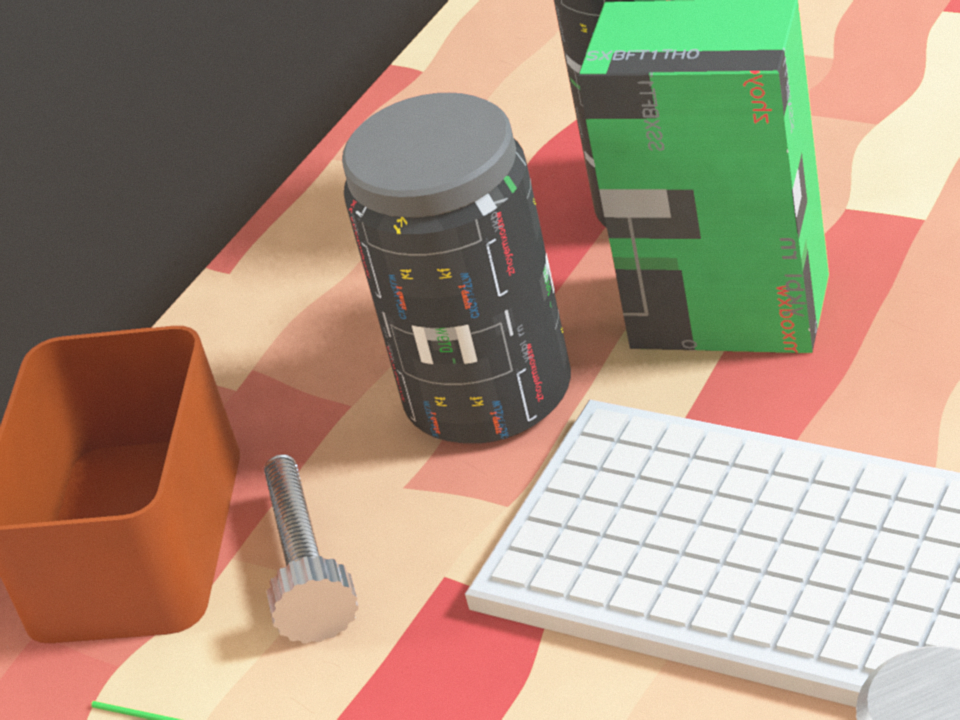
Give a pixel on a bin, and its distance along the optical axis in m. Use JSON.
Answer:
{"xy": [107, 464], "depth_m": 1.108}

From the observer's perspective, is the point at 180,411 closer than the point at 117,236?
Yes

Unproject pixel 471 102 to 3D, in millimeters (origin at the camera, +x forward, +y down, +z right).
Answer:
(1018, -117, -4)

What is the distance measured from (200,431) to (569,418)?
176 mm

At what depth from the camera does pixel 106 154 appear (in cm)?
163.8

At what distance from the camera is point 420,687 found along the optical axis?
3.160ft

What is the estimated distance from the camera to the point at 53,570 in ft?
3.256

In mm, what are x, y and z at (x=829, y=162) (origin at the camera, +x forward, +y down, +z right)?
(1188, -104, 185)

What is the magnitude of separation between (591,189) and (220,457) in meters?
0.253

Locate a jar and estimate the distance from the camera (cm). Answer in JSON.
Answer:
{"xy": [456, 266], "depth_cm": 99.6}

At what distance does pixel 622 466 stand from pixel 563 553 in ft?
0.188

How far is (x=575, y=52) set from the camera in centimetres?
110.8

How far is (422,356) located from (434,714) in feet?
0.571

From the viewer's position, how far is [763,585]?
3.109 ft

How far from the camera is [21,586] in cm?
100.1

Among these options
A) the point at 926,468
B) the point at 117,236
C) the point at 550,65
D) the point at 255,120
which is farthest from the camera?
the point at 255,120

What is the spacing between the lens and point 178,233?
1.731 m

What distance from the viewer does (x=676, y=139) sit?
1.010m

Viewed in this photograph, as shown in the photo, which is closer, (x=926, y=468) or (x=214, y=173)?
(x=926, y=468)
